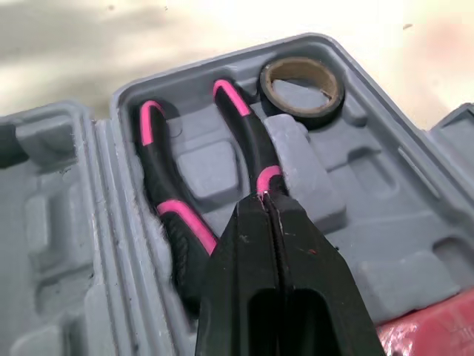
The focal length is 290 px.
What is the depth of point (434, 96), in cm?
16.2
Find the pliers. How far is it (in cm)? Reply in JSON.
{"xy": [191, 237], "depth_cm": 10.4}
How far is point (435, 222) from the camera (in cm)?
11.1
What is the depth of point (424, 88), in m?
0.165
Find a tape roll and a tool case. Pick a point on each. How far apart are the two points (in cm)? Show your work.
Tape roll: pixel (289, 68), depth ≈ 15.0 cm
Tool case: pixel (87, 289), depth ≈ 10.0 cm
Difference across the image ≈ 12.4 cm
Depth difference = 15.0 - 10.0 = 5.0 cm
Total distance = √(difference across the image² + depth difference²) = √(12.4² + 5.0²) = 13.4 cm
